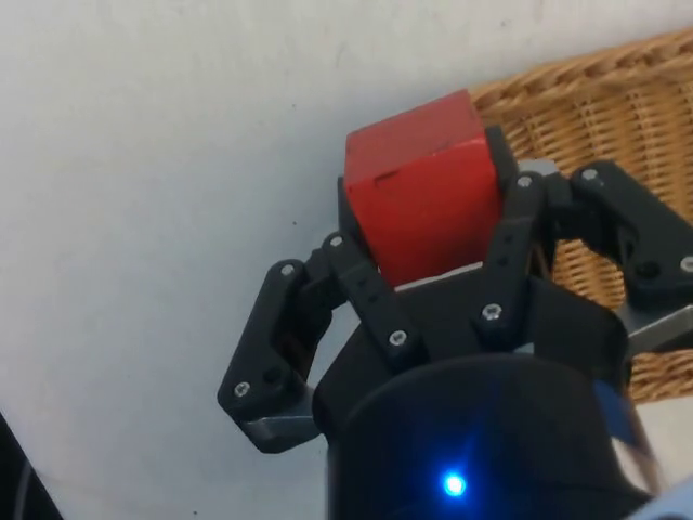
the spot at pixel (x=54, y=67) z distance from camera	14 inches.
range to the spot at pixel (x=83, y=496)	21 inches.
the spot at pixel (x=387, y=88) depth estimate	14 inches.
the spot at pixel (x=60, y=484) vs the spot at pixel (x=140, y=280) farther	The spot at pixel (x=60, y=484).
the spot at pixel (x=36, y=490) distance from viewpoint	21 inches.
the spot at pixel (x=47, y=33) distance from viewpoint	14 inches.
